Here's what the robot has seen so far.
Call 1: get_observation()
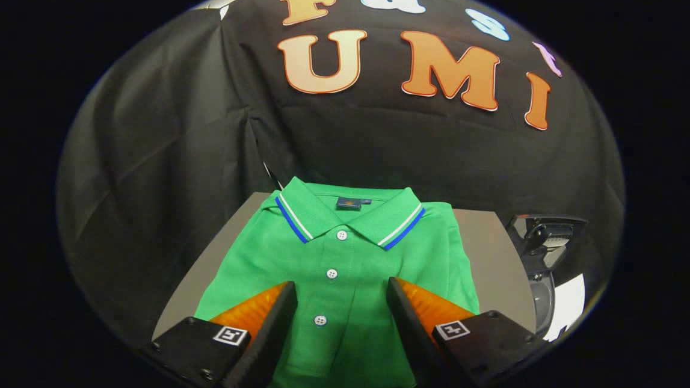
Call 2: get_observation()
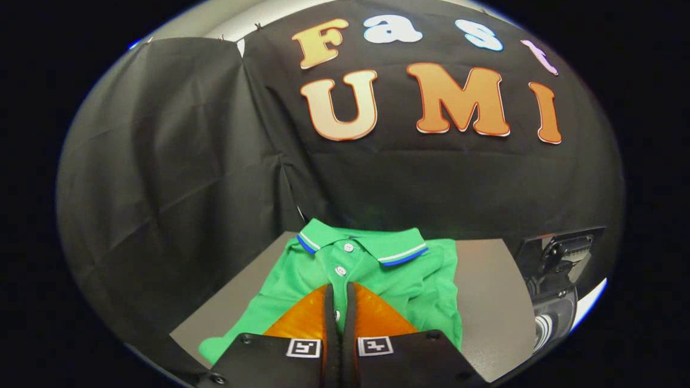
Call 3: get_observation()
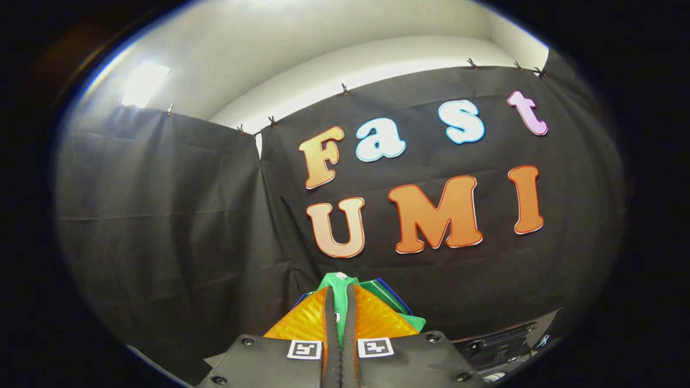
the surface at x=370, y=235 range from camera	88.7 cm.
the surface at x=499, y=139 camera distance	64.1 cm.
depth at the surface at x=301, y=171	113.5 cm.
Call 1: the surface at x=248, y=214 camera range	26.5 cm.
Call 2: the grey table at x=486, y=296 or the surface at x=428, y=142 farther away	The surface at x=428, y=142.
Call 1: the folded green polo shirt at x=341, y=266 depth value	16.6 cm.
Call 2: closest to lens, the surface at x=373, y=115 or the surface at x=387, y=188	The surface at x=373, y=115.
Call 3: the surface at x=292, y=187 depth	115.4 cm.
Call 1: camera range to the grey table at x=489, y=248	20.5 cm.
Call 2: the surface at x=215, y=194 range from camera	68.0 cm.
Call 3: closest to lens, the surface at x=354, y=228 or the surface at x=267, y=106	The surface at x=354, y=228.
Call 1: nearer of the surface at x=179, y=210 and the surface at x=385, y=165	The surface at x=179, y=210.
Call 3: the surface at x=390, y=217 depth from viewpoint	84.7 cm.
